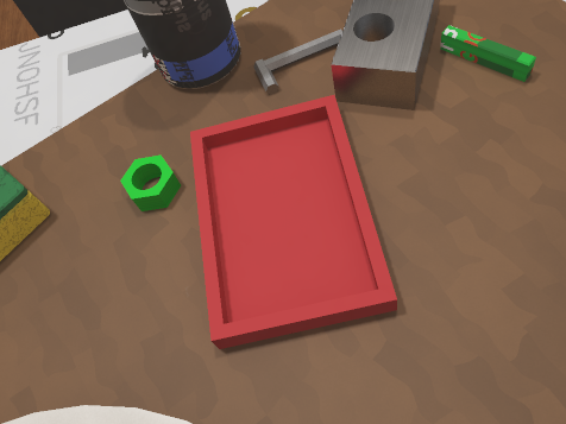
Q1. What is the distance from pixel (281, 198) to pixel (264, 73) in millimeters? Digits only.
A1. 86

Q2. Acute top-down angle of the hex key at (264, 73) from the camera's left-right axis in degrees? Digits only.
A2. 21

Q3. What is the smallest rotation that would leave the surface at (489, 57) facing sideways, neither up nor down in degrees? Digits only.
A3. 1

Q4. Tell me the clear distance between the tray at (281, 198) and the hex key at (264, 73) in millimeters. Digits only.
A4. 24

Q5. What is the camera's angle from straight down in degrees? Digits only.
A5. 31

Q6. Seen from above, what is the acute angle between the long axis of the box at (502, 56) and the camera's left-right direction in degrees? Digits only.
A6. 40

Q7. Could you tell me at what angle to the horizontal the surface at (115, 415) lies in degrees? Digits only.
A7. 6

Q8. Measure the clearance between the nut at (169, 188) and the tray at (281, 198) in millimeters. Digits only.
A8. 11

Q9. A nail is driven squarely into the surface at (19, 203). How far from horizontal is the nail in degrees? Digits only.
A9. 0

